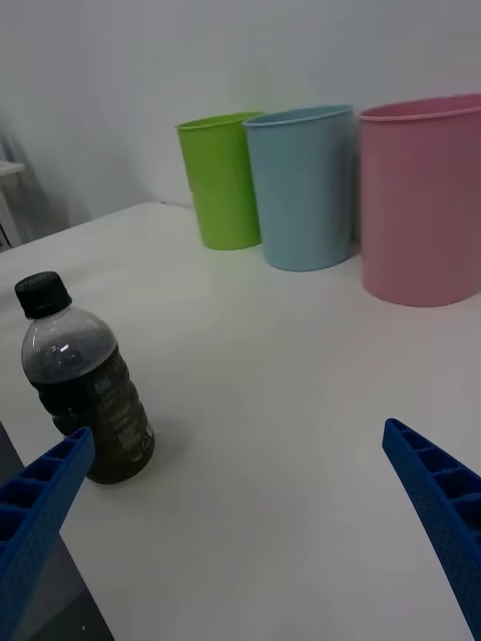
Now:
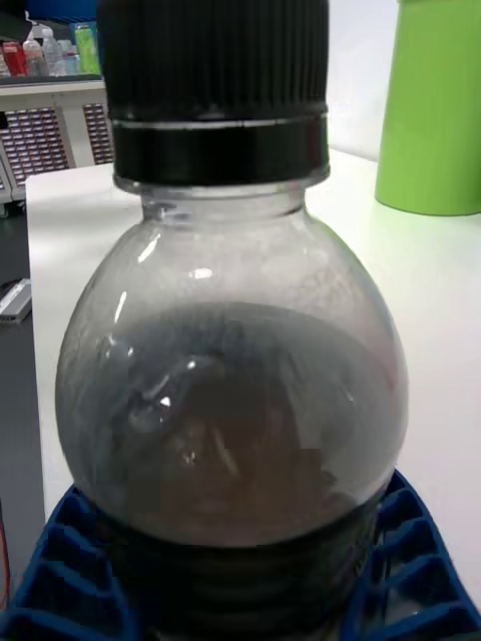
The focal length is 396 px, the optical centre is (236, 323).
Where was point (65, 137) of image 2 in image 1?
out of view
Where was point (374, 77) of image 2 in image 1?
hidden
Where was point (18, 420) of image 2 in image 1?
out of view
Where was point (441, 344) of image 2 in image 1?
[221, 329]
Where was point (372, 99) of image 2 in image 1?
hidden
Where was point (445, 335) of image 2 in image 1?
[224, 324]
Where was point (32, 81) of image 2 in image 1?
out of view
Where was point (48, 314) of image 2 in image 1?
out of view
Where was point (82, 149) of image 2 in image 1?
out of view
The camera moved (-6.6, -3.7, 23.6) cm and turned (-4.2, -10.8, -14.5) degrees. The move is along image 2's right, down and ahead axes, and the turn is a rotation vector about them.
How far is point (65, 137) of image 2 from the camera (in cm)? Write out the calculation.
Match in image 1: out of view, so can't triangulate
Depth by eye ≈ 148.9 cm
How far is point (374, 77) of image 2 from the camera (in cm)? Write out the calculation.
Match in image 1: hidden, so can't triangulate
Depth by eye ≈ 68.2 cm
